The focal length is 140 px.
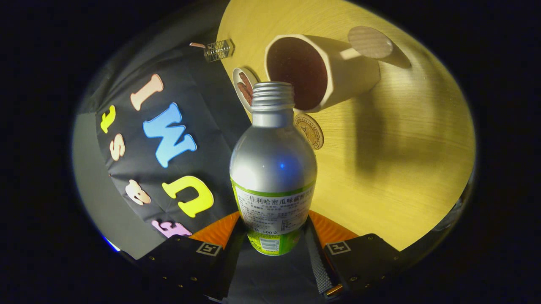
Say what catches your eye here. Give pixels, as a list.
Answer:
- bench (401, 147)
- cup (321, 71)

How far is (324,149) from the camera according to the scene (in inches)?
12.78

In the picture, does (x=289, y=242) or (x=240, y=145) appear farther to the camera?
(x=289, y=242)

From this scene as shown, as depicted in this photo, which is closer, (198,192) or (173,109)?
(173,109)

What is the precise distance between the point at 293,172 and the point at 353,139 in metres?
0.210

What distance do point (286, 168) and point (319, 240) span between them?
7.0 centimetres

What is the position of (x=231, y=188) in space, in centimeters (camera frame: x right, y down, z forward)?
(-25.3, 20.9, 76.9)

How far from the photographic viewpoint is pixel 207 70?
1.886ft

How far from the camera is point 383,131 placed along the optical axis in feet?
0.545

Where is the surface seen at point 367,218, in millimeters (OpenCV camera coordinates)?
(270, 205, 302)

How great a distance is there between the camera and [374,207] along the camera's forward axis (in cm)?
25.9

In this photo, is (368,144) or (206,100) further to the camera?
(206,100)

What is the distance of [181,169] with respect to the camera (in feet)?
2.187

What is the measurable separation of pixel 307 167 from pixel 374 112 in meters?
0.176

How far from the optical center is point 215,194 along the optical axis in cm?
75.1

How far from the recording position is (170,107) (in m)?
0.570

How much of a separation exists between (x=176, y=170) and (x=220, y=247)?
2.618 feet

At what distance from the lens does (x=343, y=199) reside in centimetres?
36.6
